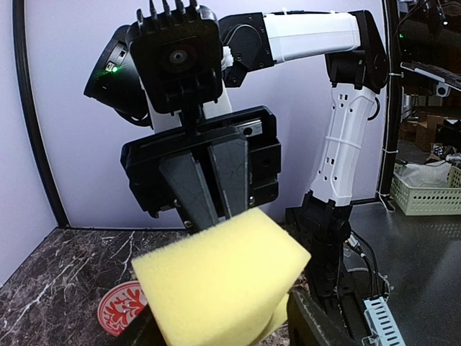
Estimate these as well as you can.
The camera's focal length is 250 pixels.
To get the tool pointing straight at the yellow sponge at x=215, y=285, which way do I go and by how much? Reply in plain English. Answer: The alignment correction needed for the yellow sponge at x=215, y=285 in the gripper's own frame is 5 mm to the left and 34 mm up.
